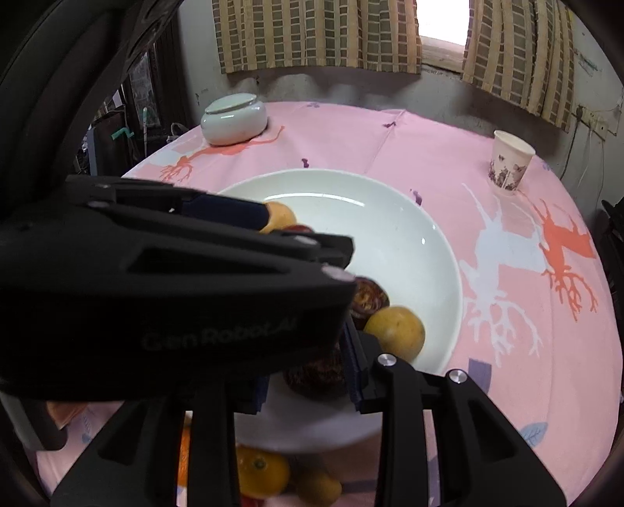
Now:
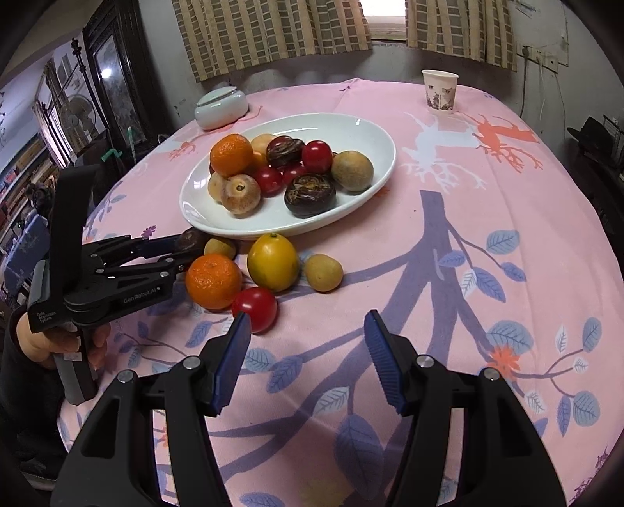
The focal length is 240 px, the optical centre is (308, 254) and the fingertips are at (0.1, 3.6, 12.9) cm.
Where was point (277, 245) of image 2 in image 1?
[264, 476]
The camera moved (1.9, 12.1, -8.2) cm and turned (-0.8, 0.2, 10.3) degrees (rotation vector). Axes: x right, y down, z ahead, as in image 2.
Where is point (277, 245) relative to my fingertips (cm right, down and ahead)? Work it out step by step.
Same point in image 1: (264, 476)
Lens distortion: too large to triangulate
Depth by eye ≈ 16.4 cm
Right of the camera = (x - centre x) · depth / focal length = (277 - 308) · 16.4 / 240 = -2.1 cm
Down from the camera = (y - centre y) · depth / focal length = (245 - 254) · 16.4 / 240 = -0.6 cm
From the fingertips = (right, down, depth) - fingertips = (-2.1, -0.6, 16.4) - (0.1, 3.6, 12.9) = (-2.2, -4.2, 3.5) cm
Between the fingers? no
